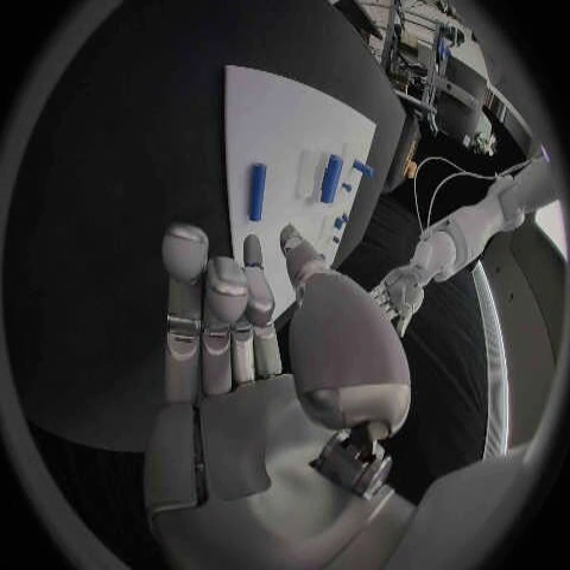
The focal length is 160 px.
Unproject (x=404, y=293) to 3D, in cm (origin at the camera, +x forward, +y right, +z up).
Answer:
(29.2, 27.7, -1.8)

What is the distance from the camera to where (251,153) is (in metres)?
0.131

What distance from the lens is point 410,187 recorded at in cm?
215.2

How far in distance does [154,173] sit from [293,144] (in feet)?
0.479

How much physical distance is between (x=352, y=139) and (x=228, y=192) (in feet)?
0.798

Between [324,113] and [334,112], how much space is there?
0.023 m

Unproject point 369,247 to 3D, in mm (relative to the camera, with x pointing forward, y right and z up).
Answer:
(1431, 896, 291)

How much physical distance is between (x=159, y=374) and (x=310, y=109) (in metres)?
0.364

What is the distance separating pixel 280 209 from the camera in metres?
0.204

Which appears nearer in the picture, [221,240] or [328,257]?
[221,240]

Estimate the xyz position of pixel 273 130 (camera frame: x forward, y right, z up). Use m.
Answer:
(0.131, -0.007, 0.124)

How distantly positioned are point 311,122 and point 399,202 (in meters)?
3.394

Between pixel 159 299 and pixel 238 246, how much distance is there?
10.3cm

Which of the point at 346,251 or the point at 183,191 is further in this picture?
the point at 346,251

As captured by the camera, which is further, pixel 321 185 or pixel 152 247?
pixel 321 185

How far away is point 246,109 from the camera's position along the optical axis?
10.3 cm

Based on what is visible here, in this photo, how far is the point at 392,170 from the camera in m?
1.072

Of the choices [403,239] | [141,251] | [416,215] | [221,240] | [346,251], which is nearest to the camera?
[141,251]

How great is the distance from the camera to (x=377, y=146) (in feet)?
1.085

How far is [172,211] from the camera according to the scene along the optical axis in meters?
0.112

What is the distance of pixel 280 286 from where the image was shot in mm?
319

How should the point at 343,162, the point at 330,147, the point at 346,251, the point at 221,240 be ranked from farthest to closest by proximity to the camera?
the point at 346,251 → the point at 343,162 → the point at 330,147 → the point at 221,240

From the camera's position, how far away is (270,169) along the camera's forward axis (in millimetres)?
157
